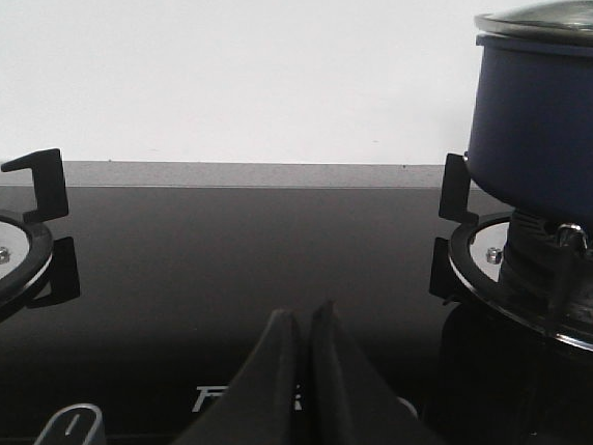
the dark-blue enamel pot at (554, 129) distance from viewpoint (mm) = 244
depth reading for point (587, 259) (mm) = 263
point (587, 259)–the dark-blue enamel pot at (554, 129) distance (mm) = 71
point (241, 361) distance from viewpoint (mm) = 262
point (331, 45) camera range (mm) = 516
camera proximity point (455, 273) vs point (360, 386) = point (360, 386)
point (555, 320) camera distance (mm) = 269
